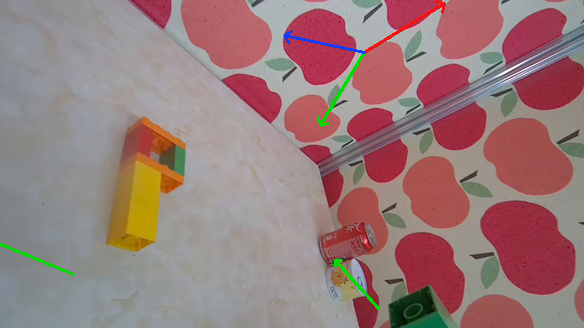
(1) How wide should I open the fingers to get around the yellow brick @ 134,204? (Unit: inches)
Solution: 1.7 inches.
